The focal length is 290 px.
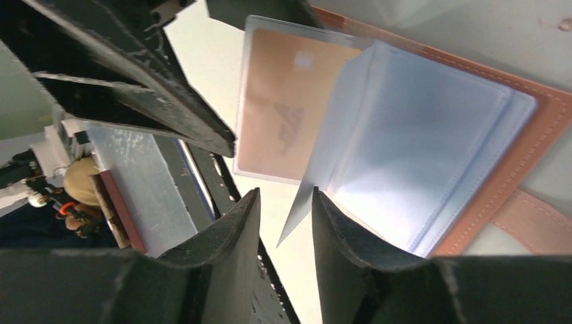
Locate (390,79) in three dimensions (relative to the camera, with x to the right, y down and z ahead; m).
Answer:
(0.051, -0.041, 0.145)

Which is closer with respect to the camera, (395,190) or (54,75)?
(54,75)

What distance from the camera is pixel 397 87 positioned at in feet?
0.470

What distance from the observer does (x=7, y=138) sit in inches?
65.58

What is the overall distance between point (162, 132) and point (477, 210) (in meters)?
0.146

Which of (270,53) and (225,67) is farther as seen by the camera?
(225,67)

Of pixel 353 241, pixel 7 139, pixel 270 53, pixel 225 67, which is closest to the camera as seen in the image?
pixel 353 241

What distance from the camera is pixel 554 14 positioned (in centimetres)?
9.9

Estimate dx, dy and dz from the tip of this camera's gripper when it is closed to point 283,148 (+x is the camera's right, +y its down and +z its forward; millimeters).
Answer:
(-1, -24, 10)

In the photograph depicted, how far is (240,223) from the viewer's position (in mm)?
97

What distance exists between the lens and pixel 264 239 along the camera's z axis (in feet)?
0.924

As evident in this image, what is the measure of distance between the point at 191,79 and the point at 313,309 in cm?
24.4

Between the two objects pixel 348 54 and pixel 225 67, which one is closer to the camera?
pixel 348 54

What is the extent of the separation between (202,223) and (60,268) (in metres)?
0.347

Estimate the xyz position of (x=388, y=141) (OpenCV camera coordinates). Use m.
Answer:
(0.054, -0.011, 0.157)

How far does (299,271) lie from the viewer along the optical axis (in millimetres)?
259

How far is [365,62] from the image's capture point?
0.141 m

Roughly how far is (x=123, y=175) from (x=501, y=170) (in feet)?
1.992

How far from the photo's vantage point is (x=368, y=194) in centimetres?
17.8

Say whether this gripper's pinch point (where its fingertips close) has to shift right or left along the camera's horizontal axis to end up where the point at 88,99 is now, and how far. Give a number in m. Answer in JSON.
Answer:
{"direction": "left", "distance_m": 0.085}

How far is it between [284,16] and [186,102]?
0.073m

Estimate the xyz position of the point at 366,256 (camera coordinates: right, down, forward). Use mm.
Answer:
(19, 23, 71)

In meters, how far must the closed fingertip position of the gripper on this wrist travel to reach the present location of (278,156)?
0.025

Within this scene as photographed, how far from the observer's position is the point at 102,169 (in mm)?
681

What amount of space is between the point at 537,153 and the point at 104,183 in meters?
0.705

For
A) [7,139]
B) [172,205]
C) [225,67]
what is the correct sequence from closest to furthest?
1. [225,67]
2. [172,205]
3. [7,139]

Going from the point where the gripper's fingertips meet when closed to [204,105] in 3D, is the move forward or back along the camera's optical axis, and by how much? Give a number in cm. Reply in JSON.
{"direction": "back", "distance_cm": 4.9}
